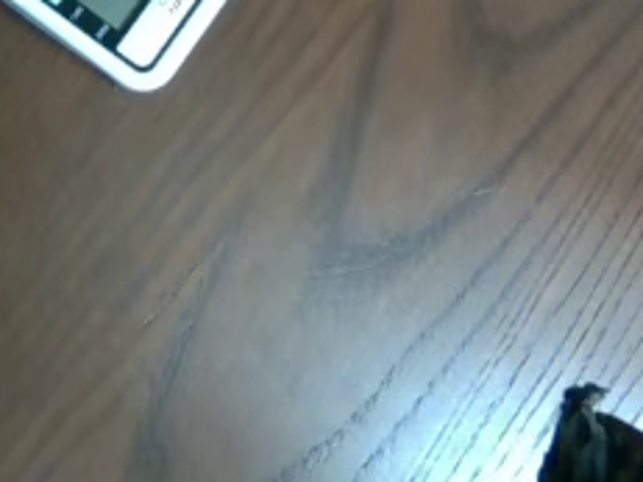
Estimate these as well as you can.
what is distance of pixel <48, 37> to the camera
Use centimetres. Reply in plain English.

Approximately 30.5cm.

What's the as-the-crow-flies distance from pixel <502, 179> to pixel <374, 188> in centimetres? Reply in plain English.

It's about 4.7cm.

Pixel <151, 137> — depth in centimetres? Reply in plain English.

31.4cm, roughly.

